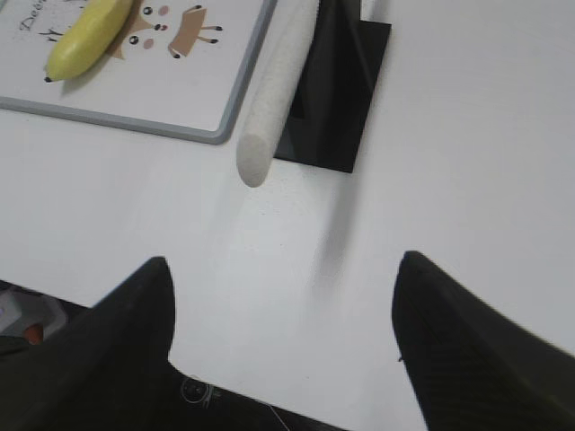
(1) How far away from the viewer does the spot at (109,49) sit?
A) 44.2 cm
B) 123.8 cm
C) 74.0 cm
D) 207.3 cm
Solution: A)
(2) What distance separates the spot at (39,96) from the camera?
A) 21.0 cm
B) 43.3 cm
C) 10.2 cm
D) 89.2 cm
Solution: B)
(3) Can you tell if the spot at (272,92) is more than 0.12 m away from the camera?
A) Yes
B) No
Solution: A)
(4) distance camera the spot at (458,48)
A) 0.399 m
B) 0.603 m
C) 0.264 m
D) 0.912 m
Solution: A)
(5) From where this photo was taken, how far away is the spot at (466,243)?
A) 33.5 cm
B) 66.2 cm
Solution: A)
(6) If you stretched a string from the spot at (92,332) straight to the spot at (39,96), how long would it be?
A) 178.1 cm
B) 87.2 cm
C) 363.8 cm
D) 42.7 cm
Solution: D)
